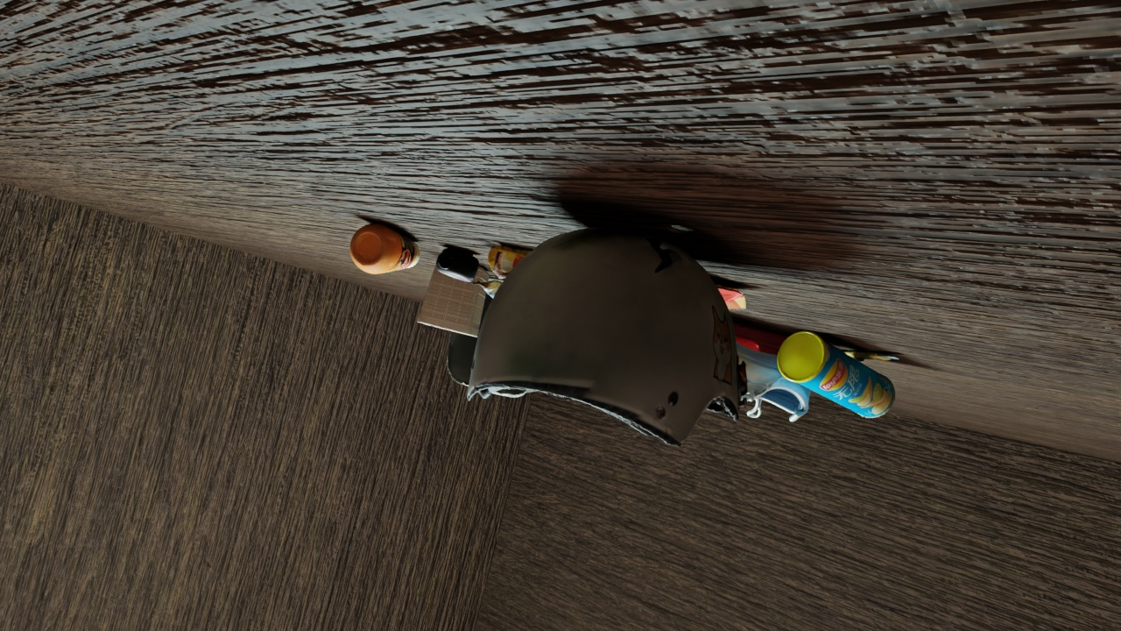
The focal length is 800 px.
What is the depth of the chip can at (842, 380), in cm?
113.2
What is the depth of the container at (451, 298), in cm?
130.7
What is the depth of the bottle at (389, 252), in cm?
110.6
